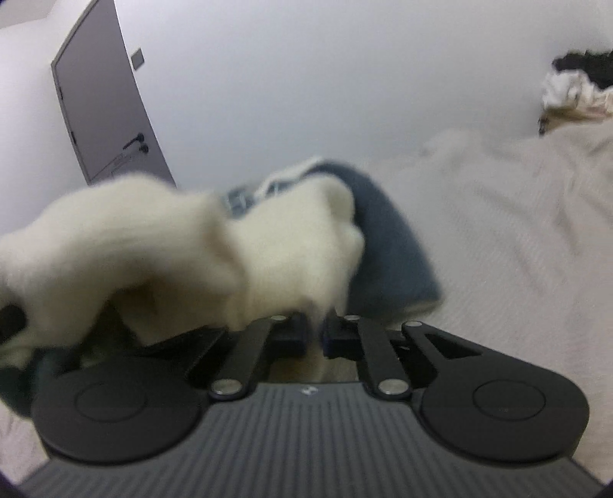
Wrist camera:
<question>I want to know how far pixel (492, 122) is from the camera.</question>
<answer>About 75.9 centimetres.</answer>
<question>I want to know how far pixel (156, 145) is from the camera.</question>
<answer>About 131.2 centimetres.</answer>
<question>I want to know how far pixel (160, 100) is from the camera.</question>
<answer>About 116.2 centimetres.</answer>
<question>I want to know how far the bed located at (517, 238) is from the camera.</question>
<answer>About 20.7 centimetres.</answer>
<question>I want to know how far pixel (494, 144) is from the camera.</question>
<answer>About 38.8 centimetres.</answer>
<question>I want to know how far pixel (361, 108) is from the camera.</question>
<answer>About 91.7 centimetres.</answer>
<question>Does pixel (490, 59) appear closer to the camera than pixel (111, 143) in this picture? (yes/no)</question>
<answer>Yes.</answer>
